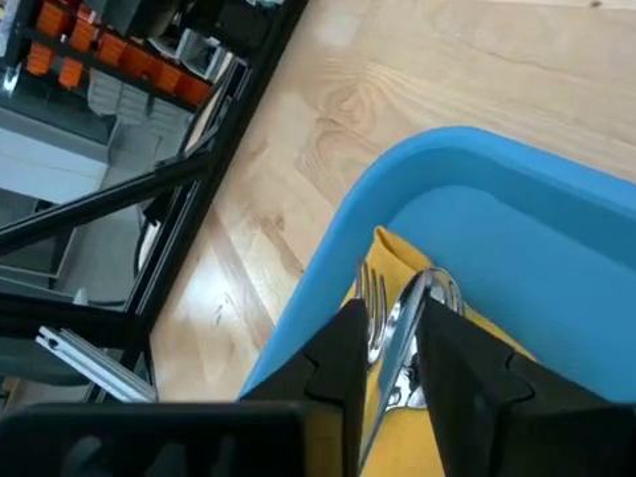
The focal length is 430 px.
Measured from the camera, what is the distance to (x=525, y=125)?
0.180 metres

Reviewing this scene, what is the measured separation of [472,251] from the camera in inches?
7.16

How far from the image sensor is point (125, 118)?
7.556ft

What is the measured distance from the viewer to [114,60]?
6.805 ft

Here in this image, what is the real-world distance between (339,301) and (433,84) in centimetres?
13.2

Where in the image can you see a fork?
(372, 304)

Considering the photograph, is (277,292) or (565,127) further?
(277,292)

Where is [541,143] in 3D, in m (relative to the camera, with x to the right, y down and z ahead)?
(0.093, -0.039, 0.171)

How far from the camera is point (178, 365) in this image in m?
0.425

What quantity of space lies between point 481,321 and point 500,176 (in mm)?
57

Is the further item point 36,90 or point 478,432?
point 36,90

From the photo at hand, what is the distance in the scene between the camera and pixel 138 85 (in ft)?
7.081

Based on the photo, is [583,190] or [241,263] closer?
[583,190]

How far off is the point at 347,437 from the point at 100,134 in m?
5.606

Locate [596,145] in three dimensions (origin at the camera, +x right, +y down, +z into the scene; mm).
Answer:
(105, -35, 152)

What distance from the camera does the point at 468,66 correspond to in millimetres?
216

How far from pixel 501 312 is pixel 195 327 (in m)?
0.318

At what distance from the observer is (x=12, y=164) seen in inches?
178.39
